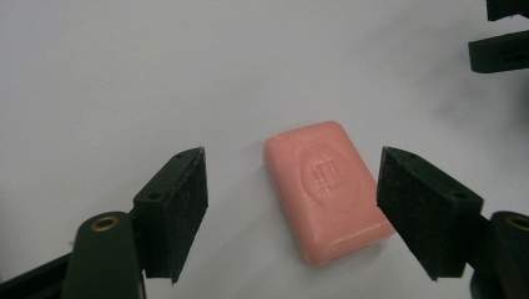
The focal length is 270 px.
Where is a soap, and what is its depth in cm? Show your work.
Location: (325, 187)
Opposite edges: (301, 127), (351, 252)
Apparent size = sqrt((351 - 301)^2 + (252 - 127)^2) = 135 px
True size: about 7.5 cm
Distance = focal length * true size / apparent size = 270 * 7.5 / 135 = 15.0 cm
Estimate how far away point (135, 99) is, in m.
0.207
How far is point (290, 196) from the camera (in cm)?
14.6
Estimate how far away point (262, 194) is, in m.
0.171
